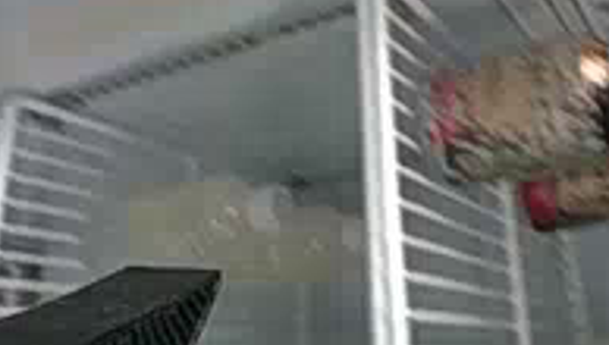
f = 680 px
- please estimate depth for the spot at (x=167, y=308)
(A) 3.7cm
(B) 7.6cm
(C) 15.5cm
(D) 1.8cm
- (C) 15.5cm
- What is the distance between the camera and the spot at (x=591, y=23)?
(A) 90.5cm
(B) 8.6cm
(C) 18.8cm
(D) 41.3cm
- (D) 41.3cm
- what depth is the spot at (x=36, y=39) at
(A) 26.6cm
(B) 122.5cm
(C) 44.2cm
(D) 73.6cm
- (C) 44.2cm
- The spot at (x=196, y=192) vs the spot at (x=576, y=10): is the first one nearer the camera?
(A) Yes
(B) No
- (B) No
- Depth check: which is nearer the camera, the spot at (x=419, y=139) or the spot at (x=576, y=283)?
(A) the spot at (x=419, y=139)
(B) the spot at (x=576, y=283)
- (A) the spot at (x=419, y=139)
